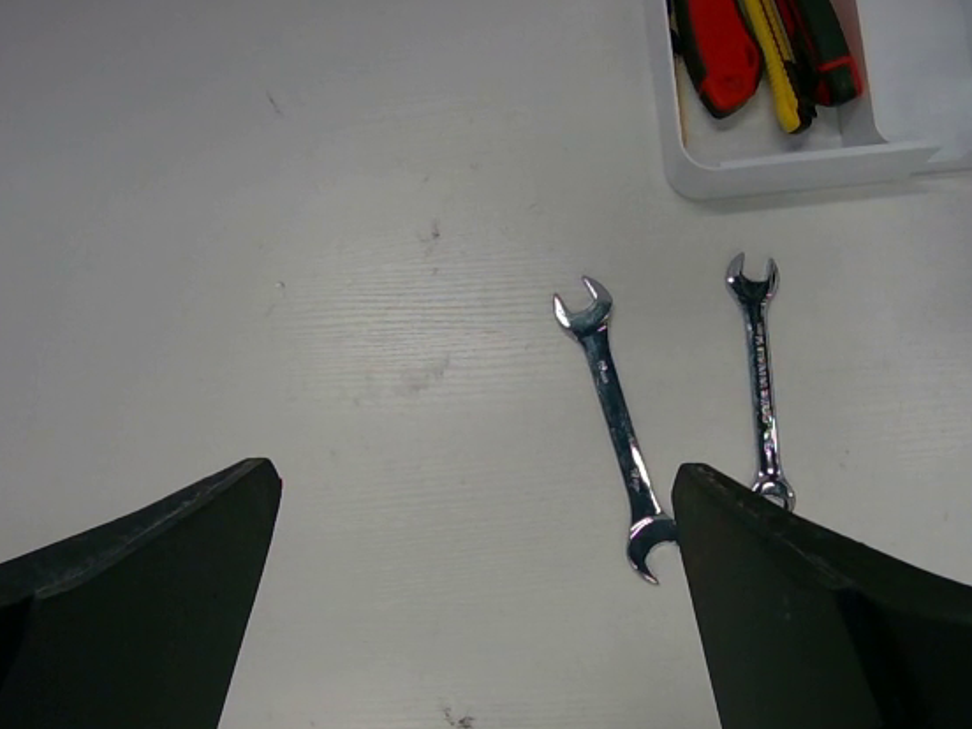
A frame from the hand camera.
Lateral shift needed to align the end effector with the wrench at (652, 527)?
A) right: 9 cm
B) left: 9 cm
A
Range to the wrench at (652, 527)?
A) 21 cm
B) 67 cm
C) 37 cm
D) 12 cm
C
